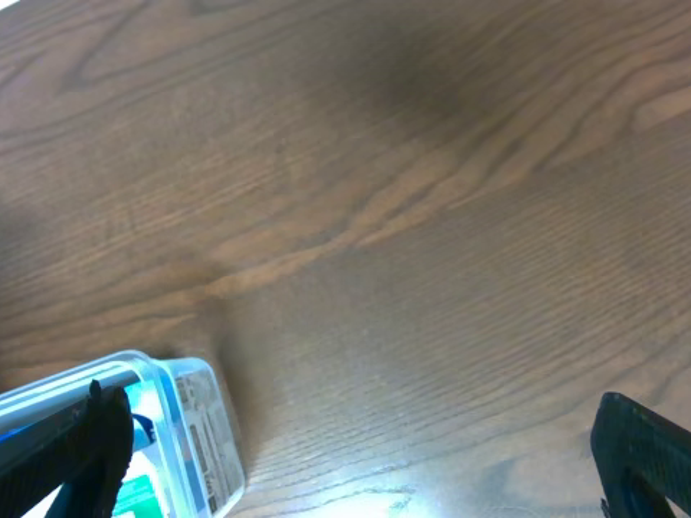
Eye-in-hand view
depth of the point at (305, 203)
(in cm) 37.3 cm
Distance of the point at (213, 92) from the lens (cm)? 40.0 cm
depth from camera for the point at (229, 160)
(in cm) 39.0 cm
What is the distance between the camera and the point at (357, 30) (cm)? 38.2 cm
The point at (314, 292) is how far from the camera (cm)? 36.3 cm
